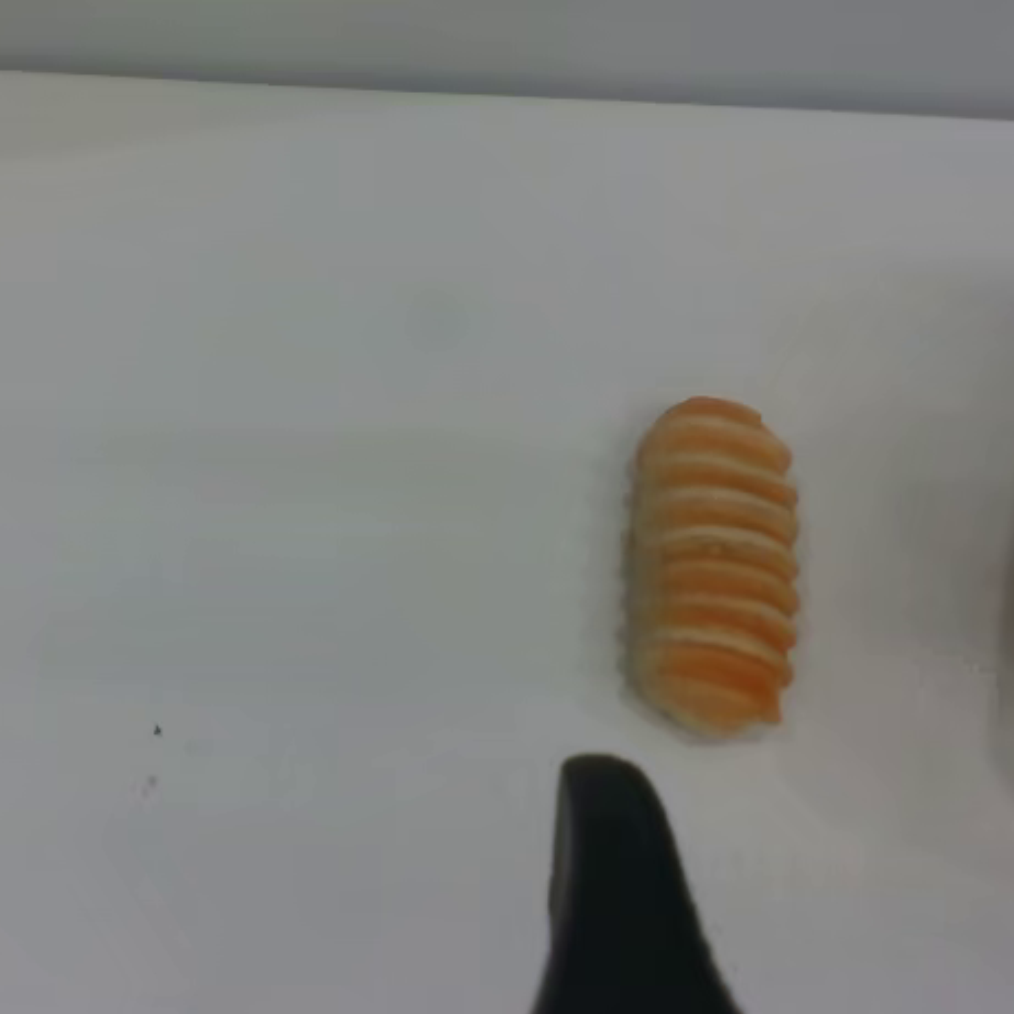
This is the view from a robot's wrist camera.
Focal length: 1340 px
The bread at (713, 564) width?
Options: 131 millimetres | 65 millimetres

65 millimetres

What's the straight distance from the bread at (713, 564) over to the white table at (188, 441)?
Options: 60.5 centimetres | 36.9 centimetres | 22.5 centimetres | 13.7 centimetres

22.5 centimetres

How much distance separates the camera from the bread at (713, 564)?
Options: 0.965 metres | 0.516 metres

0.516 metres

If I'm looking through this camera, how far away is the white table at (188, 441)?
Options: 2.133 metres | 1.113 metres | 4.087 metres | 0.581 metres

0.581 metres

